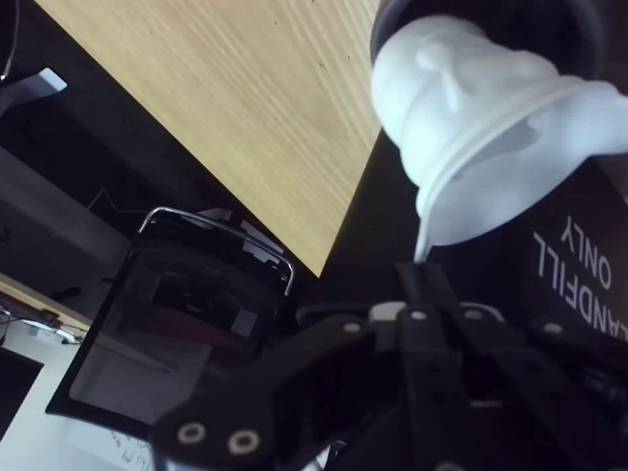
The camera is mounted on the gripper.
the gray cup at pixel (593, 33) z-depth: 16.7 cm
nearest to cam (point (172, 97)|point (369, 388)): Point (369, 388)
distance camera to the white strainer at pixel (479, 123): 14.2 cm
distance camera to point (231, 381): 10.0 cm
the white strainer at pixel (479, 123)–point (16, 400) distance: 266.6 cm
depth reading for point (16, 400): 226.1 cm
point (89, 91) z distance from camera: 183.3 cm
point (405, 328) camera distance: 12.0 cm
